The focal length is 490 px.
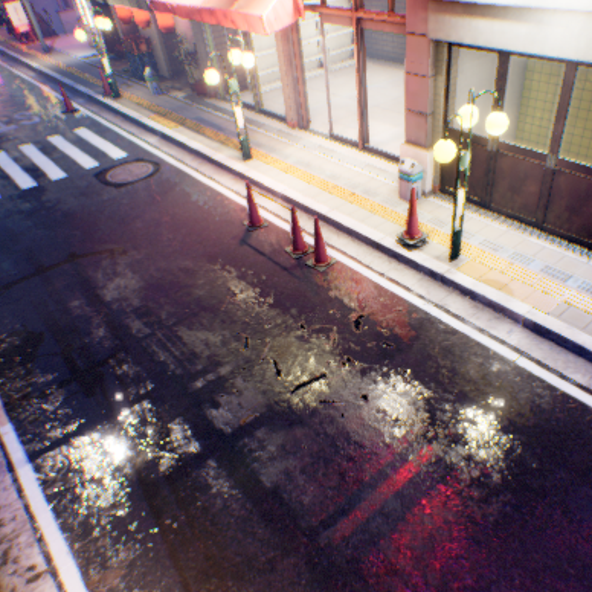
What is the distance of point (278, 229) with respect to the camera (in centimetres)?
918

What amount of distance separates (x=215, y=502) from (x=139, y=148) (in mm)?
10711

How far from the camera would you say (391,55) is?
16.4m

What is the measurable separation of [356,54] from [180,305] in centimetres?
611

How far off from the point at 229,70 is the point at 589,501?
14536 millimetres

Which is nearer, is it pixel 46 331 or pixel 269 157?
pixel 46 331

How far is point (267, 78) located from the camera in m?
15.8

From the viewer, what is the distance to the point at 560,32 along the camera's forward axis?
19.3 ft

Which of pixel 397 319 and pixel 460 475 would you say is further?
pixel 397 319

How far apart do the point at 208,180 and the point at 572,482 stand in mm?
9311

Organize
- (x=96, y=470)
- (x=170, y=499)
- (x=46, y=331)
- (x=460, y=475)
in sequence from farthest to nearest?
(x=46, y=331), (x=96, y=470), (x=170, y=499), (x=460, y=475)

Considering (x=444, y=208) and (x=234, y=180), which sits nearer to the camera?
(x=444, y=208)

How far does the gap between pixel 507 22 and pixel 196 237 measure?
6.04 meters

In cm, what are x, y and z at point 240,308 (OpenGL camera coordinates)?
(-79, -21, -745)

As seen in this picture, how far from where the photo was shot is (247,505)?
192 inches

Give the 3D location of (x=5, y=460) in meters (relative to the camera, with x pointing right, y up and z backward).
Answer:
(-3.24, -1.87, -5.82)

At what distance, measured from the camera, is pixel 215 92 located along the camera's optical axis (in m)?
15.2

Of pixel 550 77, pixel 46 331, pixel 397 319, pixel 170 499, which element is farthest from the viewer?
pixel 550 77

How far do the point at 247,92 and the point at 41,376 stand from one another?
1162 cm

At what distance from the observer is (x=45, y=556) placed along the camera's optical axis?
15.8ft

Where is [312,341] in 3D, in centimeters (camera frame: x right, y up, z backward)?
(25, -63, -667)

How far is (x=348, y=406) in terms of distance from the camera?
5.68 meters

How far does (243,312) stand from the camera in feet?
24.2
